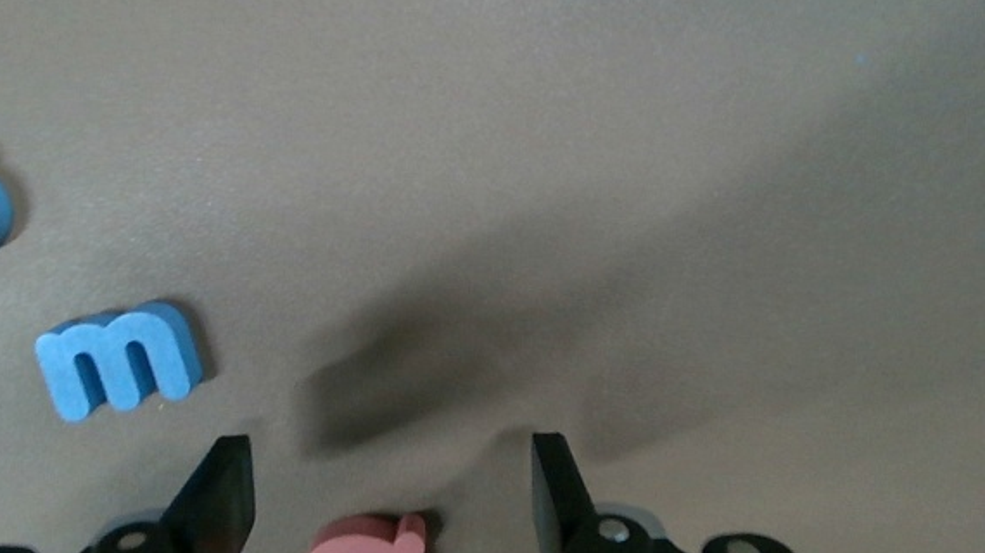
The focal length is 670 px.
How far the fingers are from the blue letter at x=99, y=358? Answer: 7.6 centimeters
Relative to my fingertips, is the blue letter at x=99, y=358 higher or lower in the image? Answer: higher
